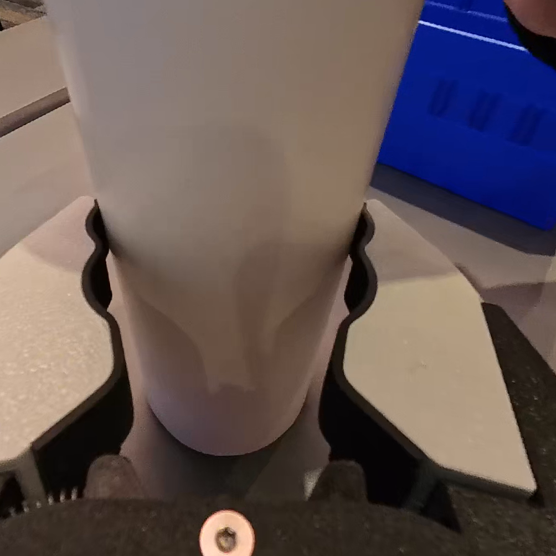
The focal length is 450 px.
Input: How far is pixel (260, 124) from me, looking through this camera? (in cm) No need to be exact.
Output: Depth: 7 centimeters.
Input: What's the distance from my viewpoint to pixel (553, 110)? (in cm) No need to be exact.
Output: Roughly 23 centimeters from the viewpoint.
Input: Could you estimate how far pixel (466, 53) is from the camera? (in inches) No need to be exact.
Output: About 9 inches.
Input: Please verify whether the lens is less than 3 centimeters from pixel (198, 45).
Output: no
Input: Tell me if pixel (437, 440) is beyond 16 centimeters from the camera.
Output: no
